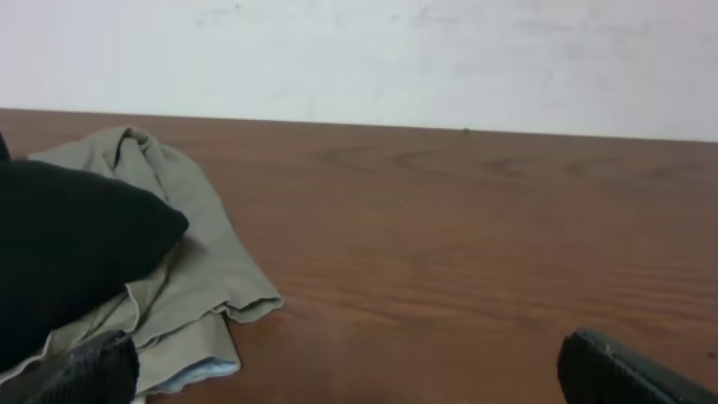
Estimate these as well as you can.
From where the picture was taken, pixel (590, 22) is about 544 millimetres away.
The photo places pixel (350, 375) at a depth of 283 millimetres.
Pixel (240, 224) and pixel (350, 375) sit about 186 millimetres from each other.
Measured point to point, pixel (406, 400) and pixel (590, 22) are 500 millimetres apart.
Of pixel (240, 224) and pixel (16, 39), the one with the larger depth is pixel (16, 39).
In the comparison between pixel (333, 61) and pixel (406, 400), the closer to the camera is pixel (406, 400).
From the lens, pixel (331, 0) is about 536 millimetres away.
